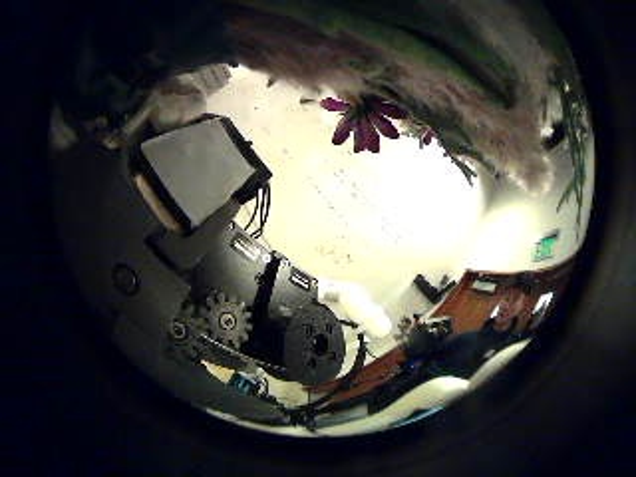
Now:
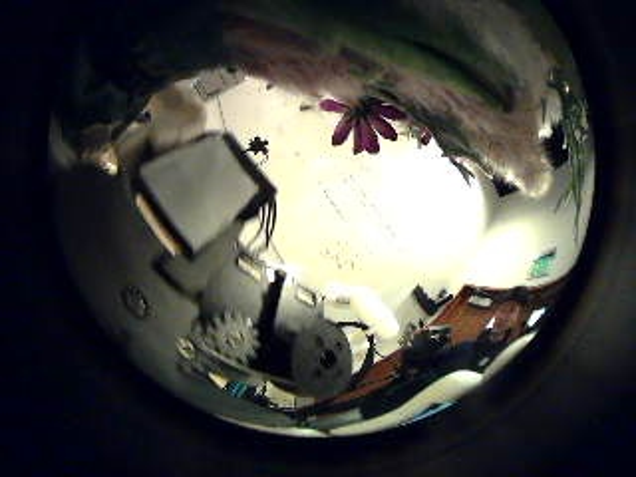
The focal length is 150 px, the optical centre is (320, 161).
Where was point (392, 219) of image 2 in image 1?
[387, 210]
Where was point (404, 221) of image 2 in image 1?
[399, 211]
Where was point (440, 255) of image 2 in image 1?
[439, 243]
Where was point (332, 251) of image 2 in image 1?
[328, 247]
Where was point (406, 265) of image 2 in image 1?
[404, 255]
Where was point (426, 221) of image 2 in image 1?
[422, 210]
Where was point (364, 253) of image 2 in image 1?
[360, 246]
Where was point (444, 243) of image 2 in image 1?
[442, 231]
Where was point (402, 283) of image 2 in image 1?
[401, 274]
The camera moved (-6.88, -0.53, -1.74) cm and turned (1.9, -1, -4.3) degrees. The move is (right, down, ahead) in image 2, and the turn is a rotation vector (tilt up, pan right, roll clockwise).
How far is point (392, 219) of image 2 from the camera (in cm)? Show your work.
Same point in image 1: (387, 210)
Lens distortion: too large to triangulate
Depth by eye ≈ 115.2 cm
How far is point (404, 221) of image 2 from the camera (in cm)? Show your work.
Same point in image 1: (399, 211)
Lens distortion: too large to triangulate
Depth by eye ≈ 114.2 cm
